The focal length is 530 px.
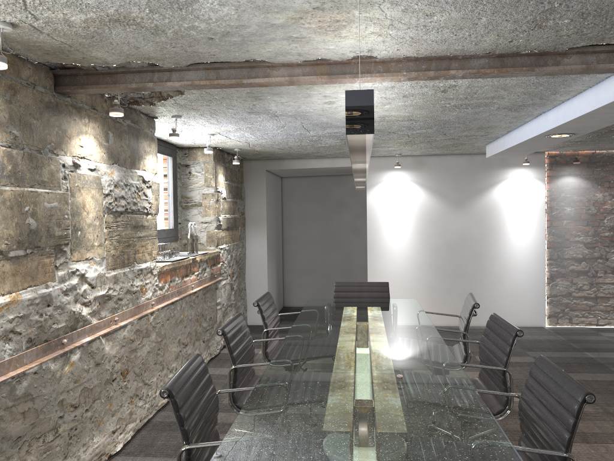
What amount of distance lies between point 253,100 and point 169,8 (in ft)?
4.91

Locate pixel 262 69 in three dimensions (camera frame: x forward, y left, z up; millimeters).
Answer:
(2569, 213, 778)

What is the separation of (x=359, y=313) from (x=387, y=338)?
0.82 metres

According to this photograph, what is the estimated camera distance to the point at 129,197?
3412mm

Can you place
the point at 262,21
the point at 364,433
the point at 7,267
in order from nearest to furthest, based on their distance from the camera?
the point at 364,433
the point at 262,21
the point at 7,267

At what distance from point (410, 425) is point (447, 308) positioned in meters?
5.09

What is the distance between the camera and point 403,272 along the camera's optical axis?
22.1 ft

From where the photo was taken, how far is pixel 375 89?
3.10 meters

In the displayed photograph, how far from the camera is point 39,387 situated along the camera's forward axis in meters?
2.43

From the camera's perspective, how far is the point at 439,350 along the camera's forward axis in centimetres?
277

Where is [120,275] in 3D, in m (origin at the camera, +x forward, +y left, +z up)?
(3.30, 1.16, -0.28)

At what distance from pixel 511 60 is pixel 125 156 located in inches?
91.7

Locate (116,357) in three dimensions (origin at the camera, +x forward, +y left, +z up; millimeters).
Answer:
(3257, 1170, -777)

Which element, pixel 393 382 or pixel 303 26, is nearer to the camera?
pixel 303 26

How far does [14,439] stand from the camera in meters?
2.27

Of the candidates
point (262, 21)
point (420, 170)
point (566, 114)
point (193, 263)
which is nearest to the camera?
point (262, 21)

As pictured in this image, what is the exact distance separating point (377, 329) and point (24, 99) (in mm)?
2272

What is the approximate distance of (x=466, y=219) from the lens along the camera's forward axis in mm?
6628

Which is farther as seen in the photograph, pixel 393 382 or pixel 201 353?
pixel 201 353

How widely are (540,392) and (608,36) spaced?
148 centimetres

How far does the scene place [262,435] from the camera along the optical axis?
1736 mm

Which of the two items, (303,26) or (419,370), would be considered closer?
(303,26)

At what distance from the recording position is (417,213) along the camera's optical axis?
21.9ft
